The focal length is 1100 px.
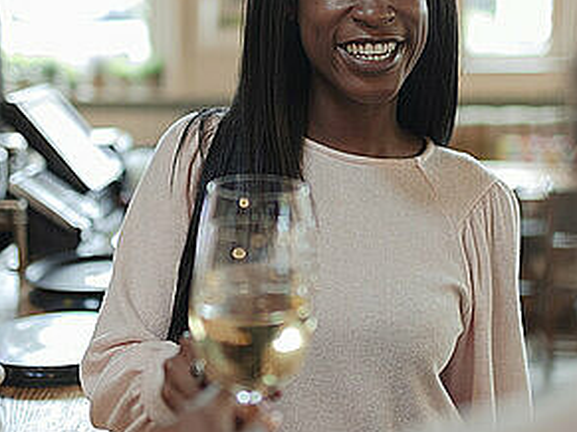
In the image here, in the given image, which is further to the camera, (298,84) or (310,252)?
(298,84)

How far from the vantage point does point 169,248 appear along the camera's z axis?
1304 millimetres

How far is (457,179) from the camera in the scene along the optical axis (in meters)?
1.40

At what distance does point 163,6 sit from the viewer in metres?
6.70

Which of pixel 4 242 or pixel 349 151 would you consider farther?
pixel 4 242

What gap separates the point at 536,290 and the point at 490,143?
2.04 m

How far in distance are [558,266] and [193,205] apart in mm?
2873

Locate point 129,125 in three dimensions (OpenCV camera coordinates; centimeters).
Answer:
(-97, -55, 669)

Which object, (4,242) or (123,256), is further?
(4,242)

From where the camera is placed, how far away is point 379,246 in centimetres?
132

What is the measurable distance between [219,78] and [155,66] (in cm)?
40

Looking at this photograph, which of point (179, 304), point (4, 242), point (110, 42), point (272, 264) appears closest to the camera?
point (272, 264)

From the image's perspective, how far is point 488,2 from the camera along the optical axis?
7102 millimetres

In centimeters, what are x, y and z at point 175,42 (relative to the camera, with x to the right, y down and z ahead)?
(-69, -106, 672)

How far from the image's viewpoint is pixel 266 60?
1397mm

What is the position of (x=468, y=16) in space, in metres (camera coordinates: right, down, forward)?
(1.17, -1.29, 7.12)

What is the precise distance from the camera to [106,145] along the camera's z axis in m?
3.30

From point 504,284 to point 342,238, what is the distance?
0.22m

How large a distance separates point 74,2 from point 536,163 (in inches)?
115

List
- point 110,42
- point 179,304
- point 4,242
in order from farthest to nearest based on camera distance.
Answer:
point 110,42 → point 4,242 → point 179,304

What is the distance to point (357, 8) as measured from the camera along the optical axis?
1332mm

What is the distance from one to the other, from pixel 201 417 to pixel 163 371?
432 millimetres

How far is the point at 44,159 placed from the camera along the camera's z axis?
9.19 feet
